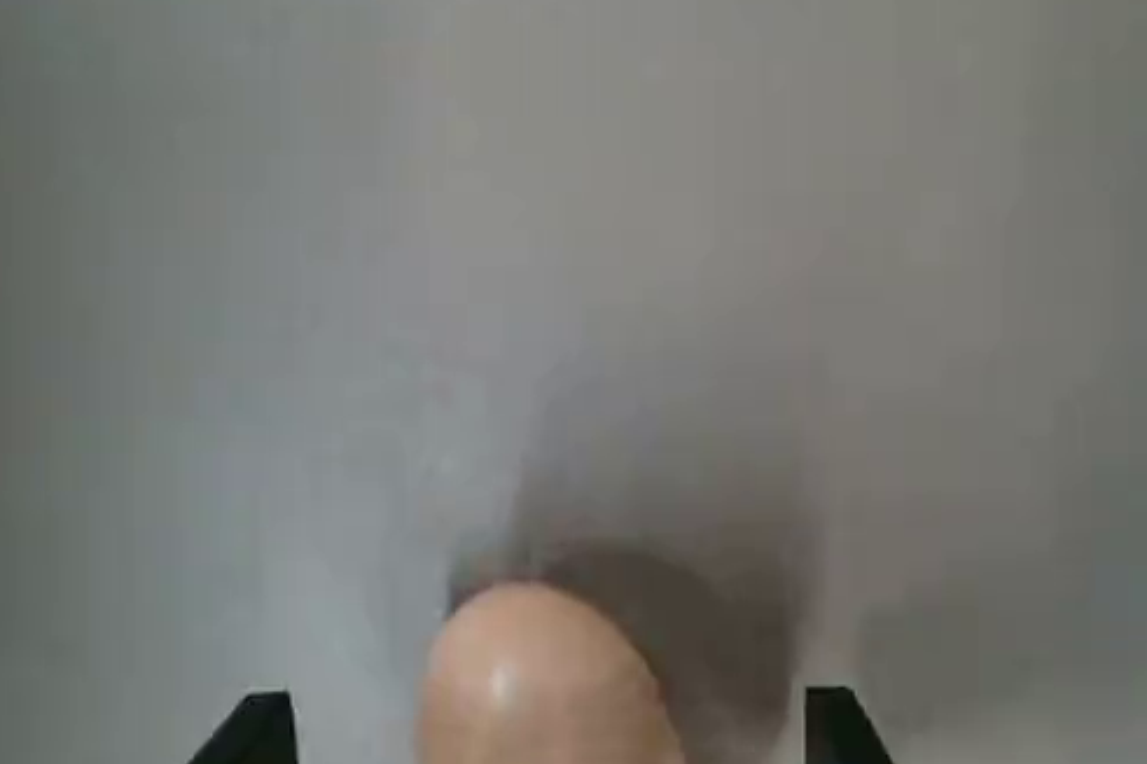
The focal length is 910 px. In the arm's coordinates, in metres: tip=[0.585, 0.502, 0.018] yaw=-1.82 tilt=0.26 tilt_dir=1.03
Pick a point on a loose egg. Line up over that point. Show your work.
Loose egg: pixel (554, 758)
Going straight down, the gripper lands at: (558, 699)
Gap right in the picture ≈ 0.006 m
Gap up in the picture ≈ 0.000 m
Picture right, in the arm's axes = (cos(yaw), sin(yaw)) = (cos(-1.82), sin(-1.82)) = (-0.247, -0.969)
Picture up, in the arm's axes = (-sin(yaw), cos(yaw)) = (0.969, -0.247)
Move = gap right × picture right + gap up × picture up = 0.006 × (-0.247, -0.969) + 0.000 × (0.969, -0.247) = (-0.001, -0.006) m
New position = tip + move = (0.585, 0.502) + (-0.001, -0.006) = (0.584, 0.496) m
Distance to move = √((-0.001)² + (-0.006)²) = 0.006 m
Lined up already (within 0.02 m)? 0.006 < 0.02, so yes
